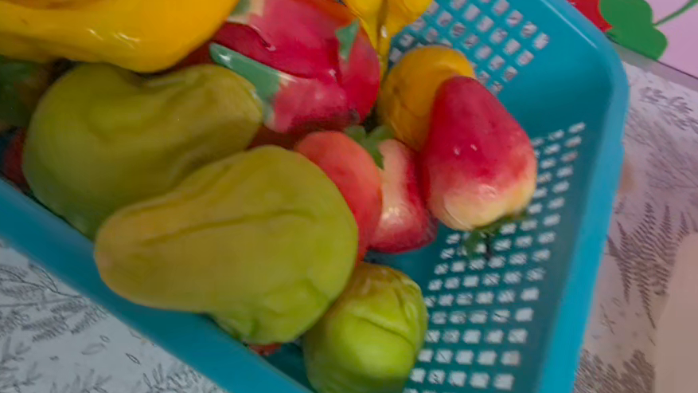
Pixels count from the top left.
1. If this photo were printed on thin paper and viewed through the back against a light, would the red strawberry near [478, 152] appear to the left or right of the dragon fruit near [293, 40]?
left
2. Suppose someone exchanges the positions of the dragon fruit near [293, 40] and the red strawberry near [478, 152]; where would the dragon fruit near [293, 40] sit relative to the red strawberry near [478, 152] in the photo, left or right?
right
